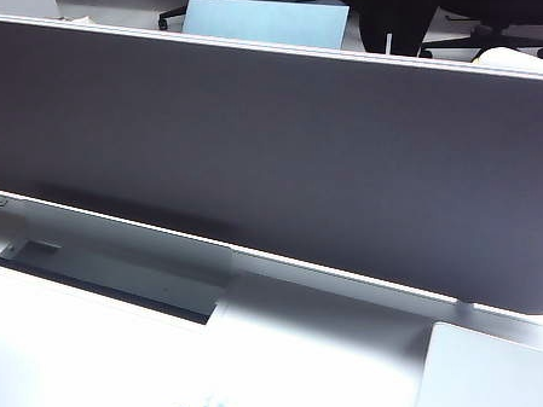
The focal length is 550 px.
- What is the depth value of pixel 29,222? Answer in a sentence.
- I'd say 0.916 metres.
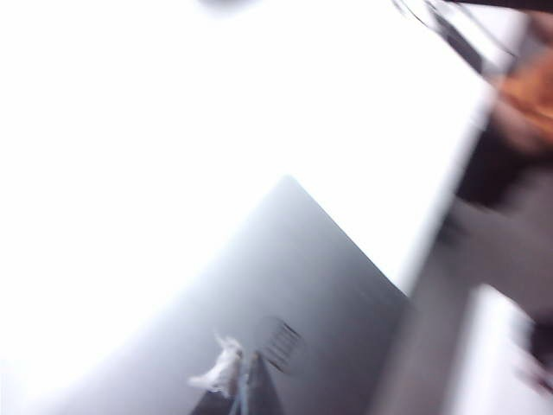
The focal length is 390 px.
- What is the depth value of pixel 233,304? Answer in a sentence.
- I'd say 0.366 metres.
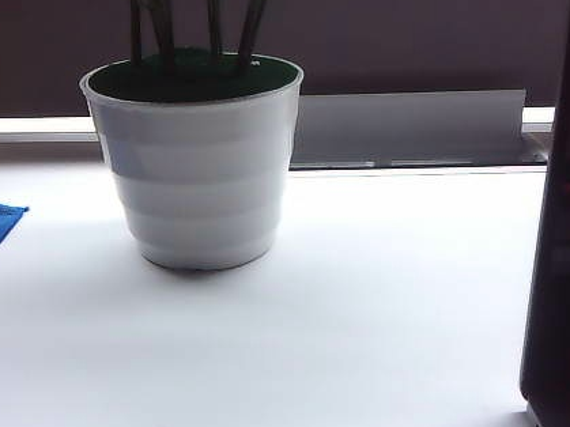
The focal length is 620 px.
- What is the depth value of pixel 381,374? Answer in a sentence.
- I'd say 0.345 metres.
